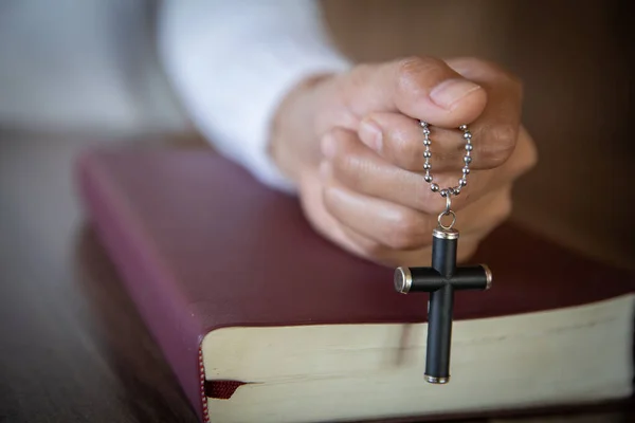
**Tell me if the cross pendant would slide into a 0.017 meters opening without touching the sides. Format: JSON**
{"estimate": false}

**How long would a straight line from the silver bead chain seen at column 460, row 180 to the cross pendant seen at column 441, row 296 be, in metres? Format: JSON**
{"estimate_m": 0.044}

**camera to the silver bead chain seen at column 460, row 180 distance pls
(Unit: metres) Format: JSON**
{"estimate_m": 0.396}

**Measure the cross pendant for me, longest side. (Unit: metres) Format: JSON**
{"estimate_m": 0.054}

